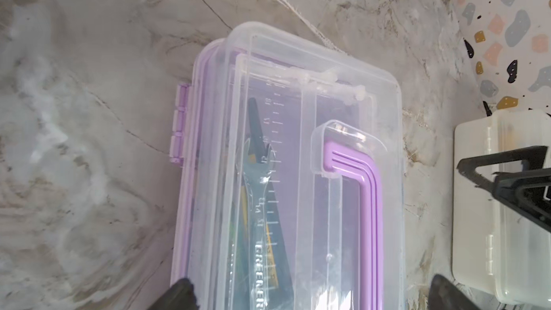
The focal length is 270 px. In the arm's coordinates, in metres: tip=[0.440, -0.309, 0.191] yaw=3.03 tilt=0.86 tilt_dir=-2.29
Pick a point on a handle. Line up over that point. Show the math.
Handle: at (344, 161)
Spot straight below the gripper: (204, 234)
Offset right in the picture ≈ 0.055 m
Offset up in the picture ≈ 0.050 m
Picture right, in the arm's axes = (cos(yaw), sin(yaw)) = (cos(3.03), sin(3.03)) = (-0.994, 0.111)
Picture up, in the arm's axes = (-sin(yaw), cos(yaw)) = (-0.111, -0.994)
Move = offset right * picture right + offset up * picture up = 0.055 * (-0.994, 0.111) + 0.050 * (-0.111, -0.994) = (-0.060, -0.044) m
Goal = tip + move = (0.440, -0.309) + (-0.060, -0.044) = (0.380, -0.353) m
Length of the move = sqrt((-0.060)^2 + (-0.044)^2) = 0.074 m
Lined up before the move (within 0.02 m)? 0.074 >= 0.02, so no
